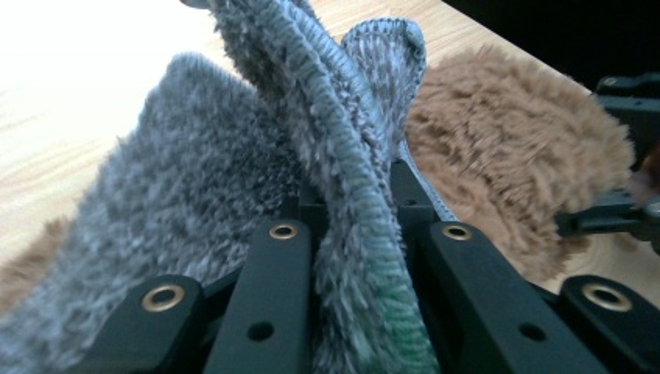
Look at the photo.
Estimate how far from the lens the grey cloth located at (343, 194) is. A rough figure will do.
around 3 inches

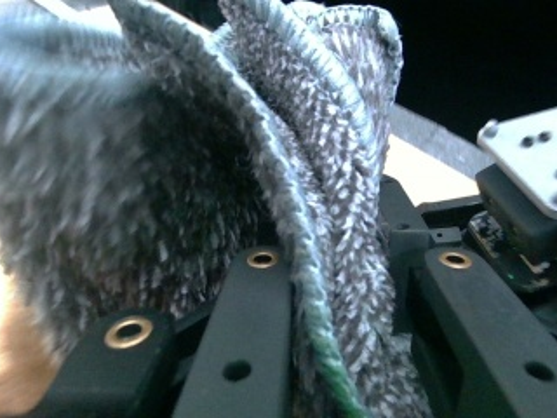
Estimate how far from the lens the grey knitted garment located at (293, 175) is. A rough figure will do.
around 3 inches

